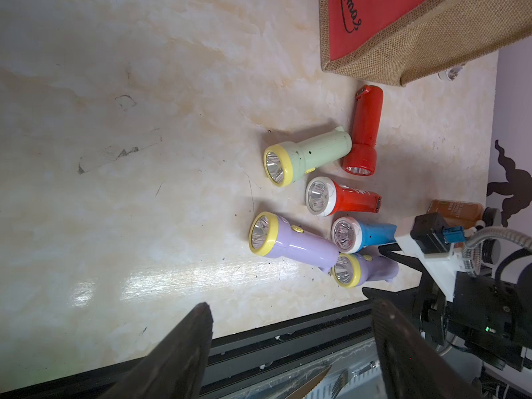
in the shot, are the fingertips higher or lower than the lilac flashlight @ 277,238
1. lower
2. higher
1

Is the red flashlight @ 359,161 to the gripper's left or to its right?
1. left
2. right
2

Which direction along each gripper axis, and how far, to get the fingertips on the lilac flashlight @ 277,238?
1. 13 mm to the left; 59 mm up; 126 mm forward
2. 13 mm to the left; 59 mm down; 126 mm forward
2

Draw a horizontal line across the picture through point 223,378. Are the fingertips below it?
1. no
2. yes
1

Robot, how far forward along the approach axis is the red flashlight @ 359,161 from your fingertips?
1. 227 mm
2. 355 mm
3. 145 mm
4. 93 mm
1

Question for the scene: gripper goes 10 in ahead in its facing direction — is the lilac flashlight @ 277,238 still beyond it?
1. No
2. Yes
1

